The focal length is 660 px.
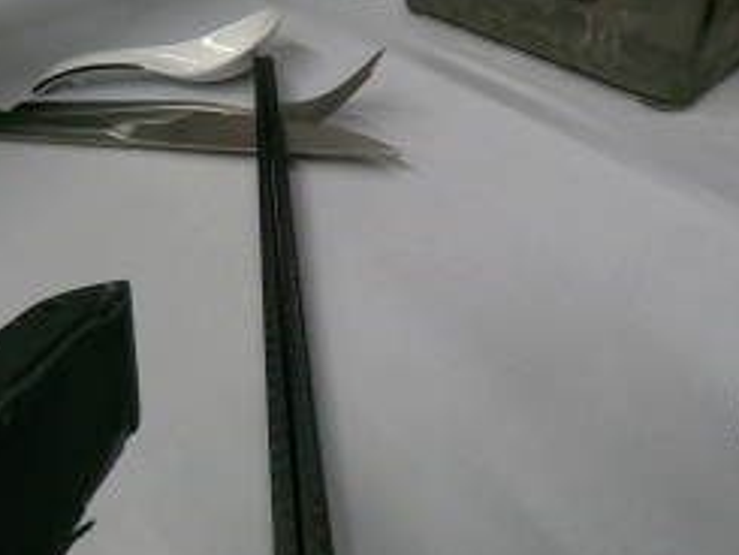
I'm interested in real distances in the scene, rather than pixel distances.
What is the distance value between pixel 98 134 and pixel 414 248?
0.511ft

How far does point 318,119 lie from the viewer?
0.834 ft

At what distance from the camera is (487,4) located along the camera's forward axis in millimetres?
262

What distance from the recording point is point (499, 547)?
13.9 cm

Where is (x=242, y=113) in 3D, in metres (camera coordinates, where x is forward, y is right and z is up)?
(0.264, -0.051, 0.067)

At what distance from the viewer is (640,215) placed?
194mm

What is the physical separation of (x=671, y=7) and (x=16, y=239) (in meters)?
0.240

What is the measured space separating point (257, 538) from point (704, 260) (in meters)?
0.136

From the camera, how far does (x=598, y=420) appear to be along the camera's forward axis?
0.504ft

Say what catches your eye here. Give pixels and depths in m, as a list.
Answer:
- white spoon (188, 49): 0.299 m

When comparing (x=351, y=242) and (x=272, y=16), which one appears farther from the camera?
(x=272, y=16)

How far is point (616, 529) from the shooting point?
0.137 metres

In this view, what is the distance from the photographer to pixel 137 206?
24.4cm

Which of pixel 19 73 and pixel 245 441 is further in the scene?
pixel 19 73

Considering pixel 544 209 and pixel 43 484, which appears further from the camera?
pixel 544 209

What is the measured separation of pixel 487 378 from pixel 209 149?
0.149m

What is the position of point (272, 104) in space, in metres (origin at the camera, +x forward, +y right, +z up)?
(0.260, -0.038, 0.069)

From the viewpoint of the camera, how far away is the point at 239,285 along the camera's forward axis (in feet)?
0.676
